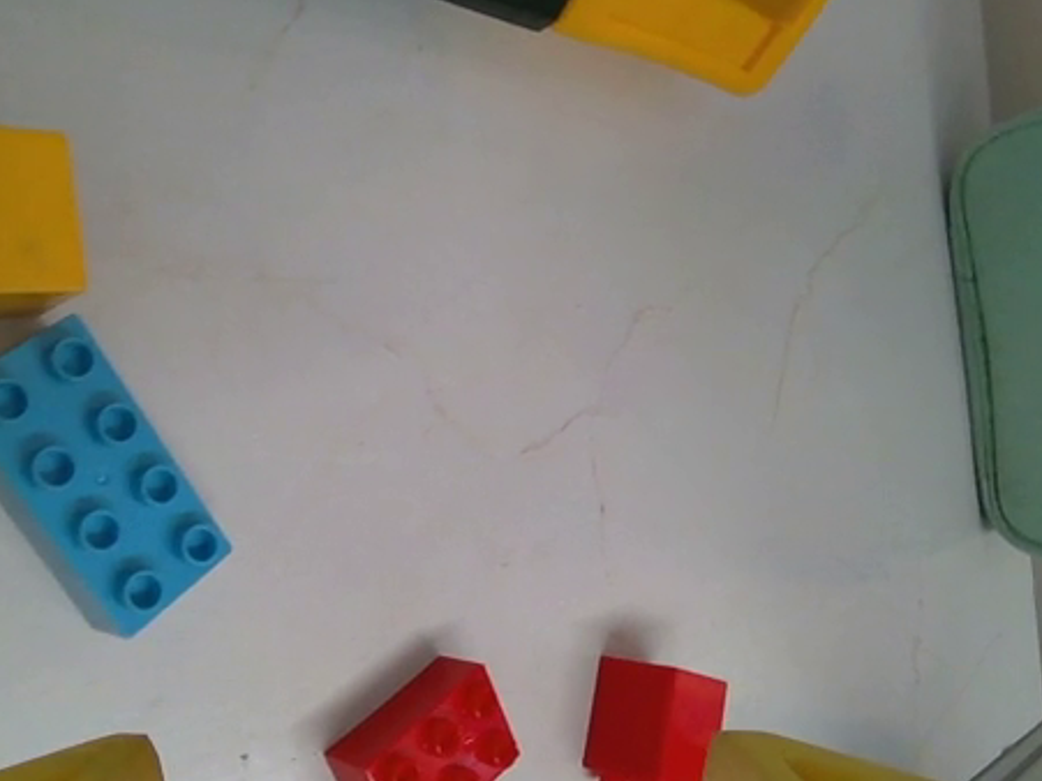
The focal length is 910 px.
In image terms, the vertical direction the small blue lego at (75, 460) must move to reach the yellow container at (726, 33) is up.
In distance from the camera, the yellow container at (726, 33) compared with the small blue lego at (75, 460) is farther.
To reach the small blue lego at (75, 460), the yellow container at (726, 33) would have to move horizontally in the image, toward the left.
